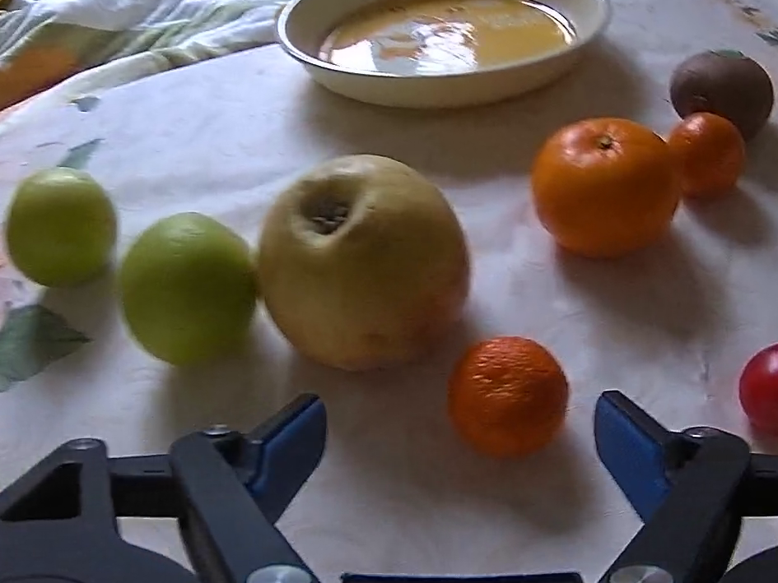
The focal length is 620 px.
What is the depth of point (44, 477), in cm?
7.7
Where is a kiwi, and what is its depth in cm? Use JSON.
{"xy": [722, 83], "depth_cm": 26.5}
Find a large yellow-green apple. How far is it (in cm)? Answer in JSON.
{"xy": [361, 250], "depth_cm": 17.2}
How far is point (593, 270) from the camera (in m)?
0.231
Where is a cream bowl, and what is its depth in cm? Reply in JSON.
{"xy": [319, 8], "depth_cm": 36.9}
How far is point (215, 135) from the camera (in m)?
0.312
